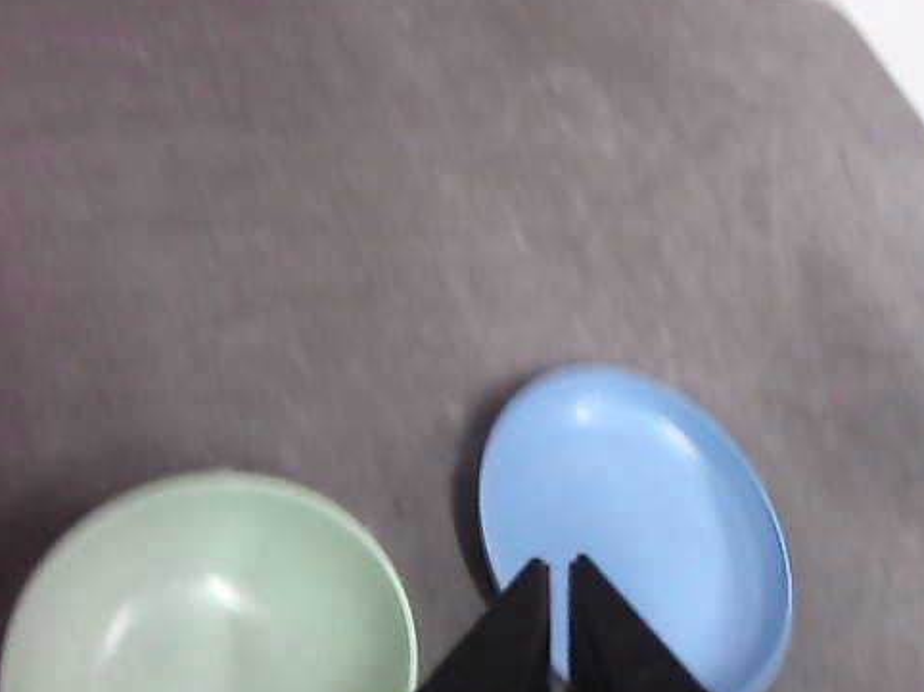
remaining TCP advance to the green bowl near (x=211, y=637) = 19.1 centimetres
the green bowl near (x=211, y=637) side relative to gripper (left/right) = left
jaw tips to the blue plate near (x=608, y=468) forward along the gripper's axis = 34.9 centimetres
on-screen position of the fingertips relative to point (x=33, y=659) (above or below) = above
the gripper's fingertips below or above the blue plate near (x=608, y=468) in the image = below
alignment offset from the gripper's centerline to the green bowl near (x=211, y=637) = left: 14.3 centimetres; down: 15.4 centimetres
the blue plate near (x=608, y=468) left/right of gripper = right
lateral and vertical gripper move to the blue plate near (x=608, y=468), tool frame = right: 2.7 centimetres; down: 15.7 centimetres
